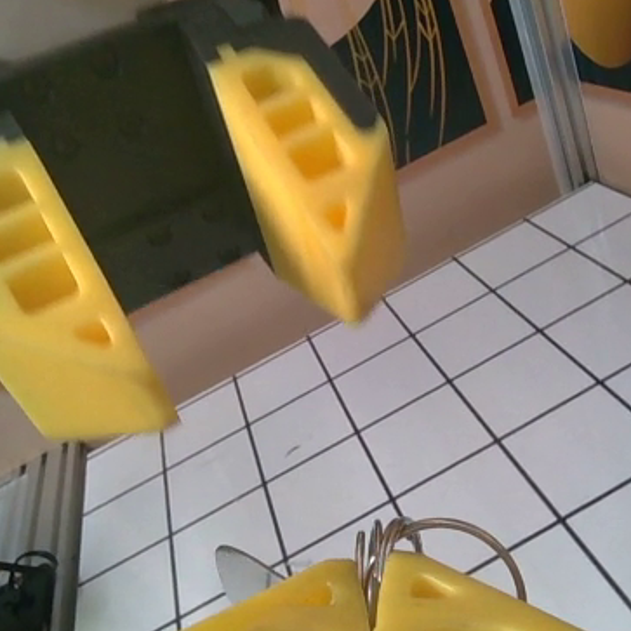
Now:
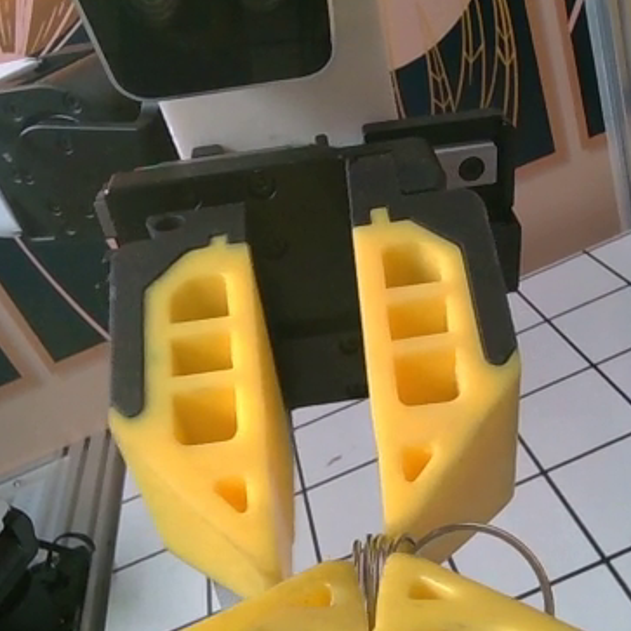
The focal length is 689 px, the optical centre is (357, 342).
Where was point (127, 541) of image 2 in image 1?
[90, 553]
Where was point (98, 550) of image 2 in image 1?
[61, 565]
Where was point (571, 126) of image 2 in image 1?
[500, 95]
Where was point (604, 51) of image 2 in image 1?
[524, 18]
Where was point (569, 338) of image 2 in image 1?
[514, 305]
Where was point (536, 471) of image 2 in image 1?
[490, 440]
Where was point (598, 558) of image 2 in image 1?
[555, 519]
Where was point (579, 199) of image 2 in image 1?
[516, 167]
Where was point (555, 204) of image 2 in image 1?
[492, 175]
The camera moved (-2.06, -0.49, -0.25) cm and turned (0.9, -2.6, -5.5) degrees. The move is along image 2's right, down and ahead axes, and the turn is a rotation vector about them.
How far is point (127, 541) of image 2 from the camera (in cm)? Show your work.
In image 1: (90, 553)
Lens distortion: small
Corrected for the turn = (90, 553) rotated by (-0.9, 2.6, 5.5) degrees = (105, 536)
Disparity in x = 105 − 127 = -22 px
Pixels from centre = 105 − 357 = -252 px
Depth = (focal length × move right − pixels from centre × move ahead) / disparity = (689 × (-2.06) − (-252) × (-0.25)) / (-22) = (-1419.34 − 63) / (-22) = -1482.34 / (-22) = 67.4 cm
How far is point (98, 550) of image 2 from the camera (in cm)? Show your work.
In image 1: (61, 565)
Lens distortion: small
Corrected for the turn = (61, 565) rotated by (-0.9, 2.6, 5.5) degrees = (76, 545)
Disparity in x = 76 − 98 = -22 px
Pixels from centre = 76 − 357 = -281 px
Depth = (focal length × move right − pixels from centre × move ahead) / disparity = (689 × (-2.06) − (-281) × (-0.25)) / (-22) = (-1419.34 − 70.25) / (-22) = -1489.59 / (-22) = 67.7 cm
